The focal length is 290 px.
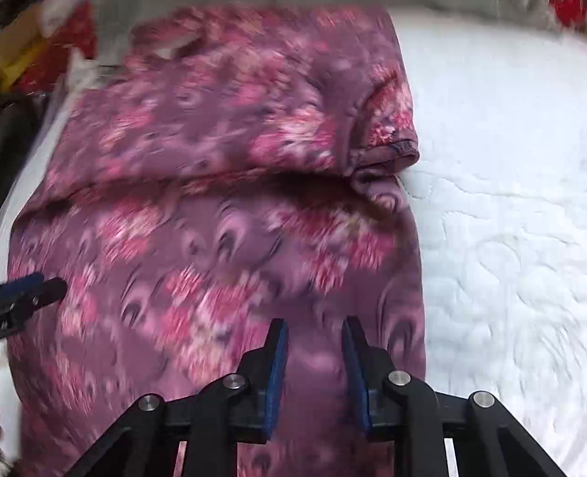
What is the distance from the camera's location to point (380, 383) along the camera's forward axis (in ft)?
0.25

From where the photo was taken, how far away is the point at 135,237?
17.0cm

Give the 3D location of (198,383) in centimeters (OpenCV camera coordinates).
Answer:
(-4.9, 7.3, 12.5)

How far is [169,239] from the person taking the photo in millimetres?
162

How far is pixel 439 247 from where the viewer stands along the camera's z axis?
117mm

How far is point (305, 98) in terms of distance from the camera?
159mm

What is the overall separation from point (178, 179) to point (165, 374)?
0.379ft

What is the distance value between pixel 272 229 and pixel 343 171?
46mm

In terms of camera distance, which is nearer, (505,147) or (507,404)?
(507,404)

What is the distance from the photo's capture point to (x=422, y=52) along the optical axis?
167 millimetres

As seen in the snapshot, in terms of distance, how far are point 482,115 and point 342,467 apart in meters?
0.20

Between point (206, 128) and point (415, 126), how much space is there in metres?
0.13

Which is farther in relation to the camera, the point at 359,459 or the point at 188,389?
the point at 188,389

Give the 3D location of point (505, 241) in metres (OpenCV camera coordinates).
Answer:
(0.098, 0.000, 0.105)

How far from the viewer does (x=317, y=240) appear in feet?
0.45

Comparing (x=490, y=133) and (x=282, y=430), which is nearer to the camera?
(x=282, y=430)

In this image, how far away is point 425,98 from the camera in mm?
150

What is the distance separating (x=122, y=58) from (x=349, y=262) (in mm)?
403

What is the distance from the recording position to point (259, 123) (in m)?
0.16

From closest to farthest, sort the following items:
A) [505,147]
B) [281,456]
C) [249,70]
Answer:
[281,456]
[505,147]
[249,70]

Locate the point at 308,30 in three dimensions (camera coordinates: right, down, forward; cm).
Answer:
(1.0, -17.9, 19.6)

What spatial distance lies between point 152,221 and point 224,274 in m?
0.07

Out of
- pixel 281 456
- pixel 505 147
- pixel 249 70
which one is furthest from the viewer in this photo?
pixel 249 70
